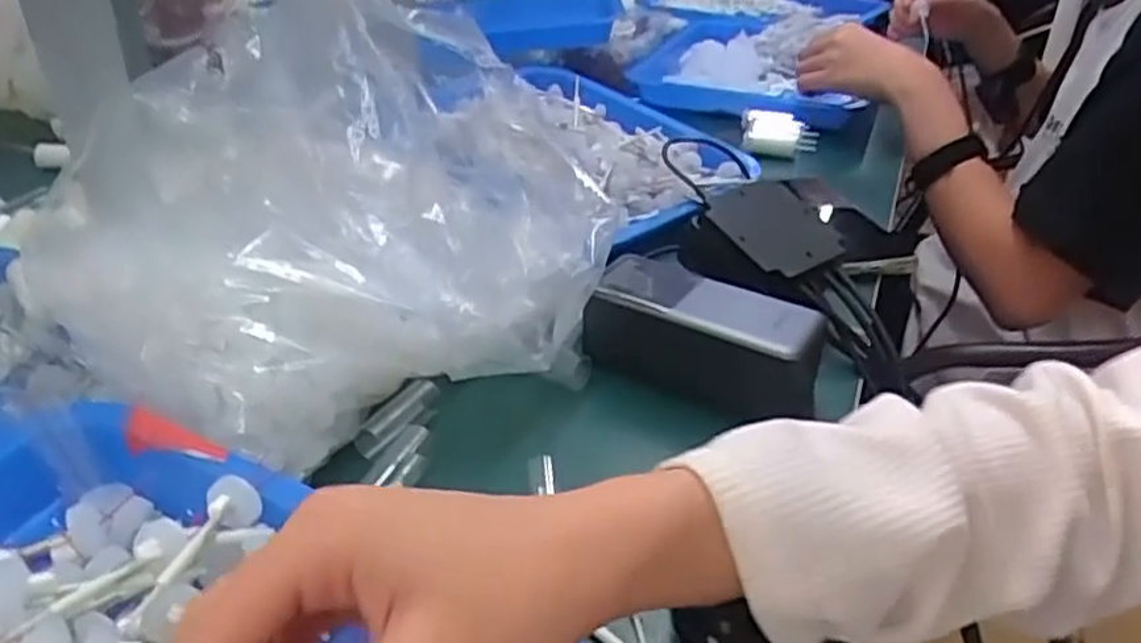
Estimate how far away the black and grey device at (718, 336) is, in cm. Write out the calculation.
Opposite edges: (590, 297), (816, 378)
Actual size ≈ 13.6 cm
Size in the image = √((816 − 590)² + (378 − 297)²) = 240 px
Focal length ≈ 810 px
Depth = focal length × actual size ÷ size in the image = 810 × 13.6 ÷ 240 = 45.9 cm
